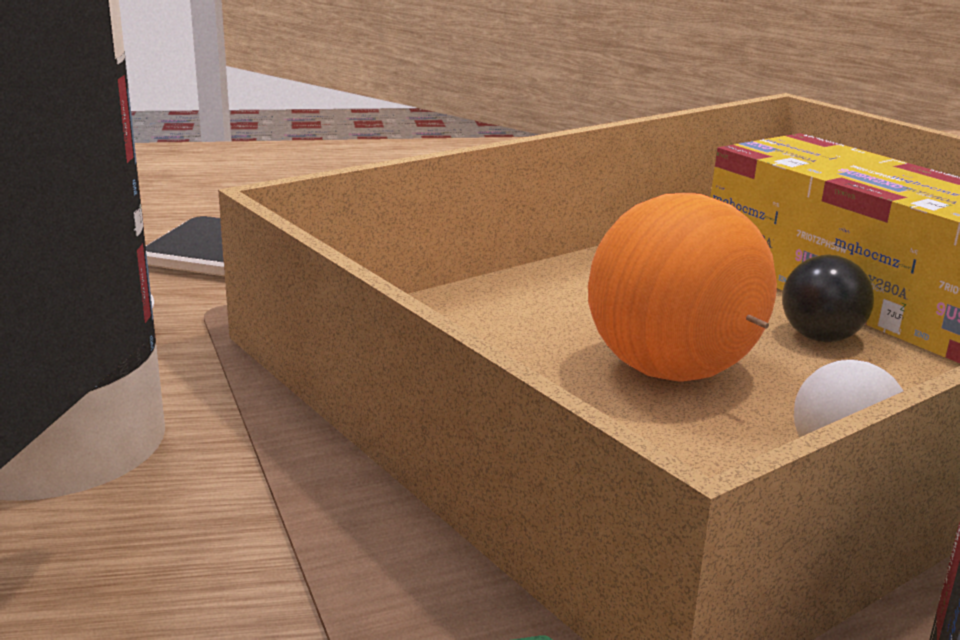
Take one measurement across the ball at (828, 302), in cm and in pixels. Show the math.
Actual span ~ 4.1 cm
Edges: (828, 255), (828, 341)
Span in the image = 341 - 255 = 86 px
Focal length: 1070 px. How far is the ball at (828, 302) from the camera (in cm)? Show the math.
Distance from the camera = focal length * actual span / span in the image = 1070 * 4.1 / 86 = 51.0 cm
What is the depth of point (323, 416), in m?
0.45
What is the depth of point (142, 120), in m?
4.57
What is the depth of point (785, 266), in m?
0.58
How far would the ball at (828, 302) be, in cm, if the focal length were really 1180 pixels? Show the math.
Distance from the camera = focal length * actual span / span in the image = 1180 * 4.1 / 86 = 56.3 cm
